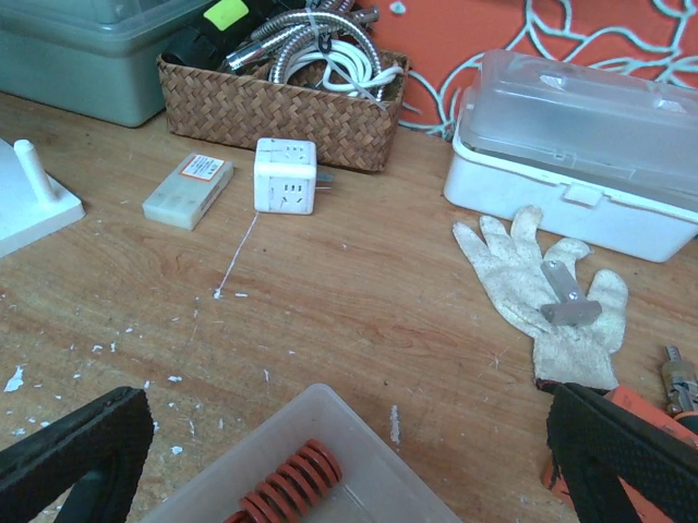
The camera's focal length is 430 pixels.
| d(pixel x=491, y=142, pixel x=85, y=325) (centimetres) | 38.5 |
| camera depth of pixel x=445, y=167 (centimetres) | 53.0 |
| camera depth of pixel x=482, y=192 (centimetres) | 44.9 |
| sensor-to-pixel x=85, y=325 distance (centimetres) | 31.0 |
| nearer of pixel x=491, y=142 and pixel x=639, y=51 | pixel x=491, y=142 |
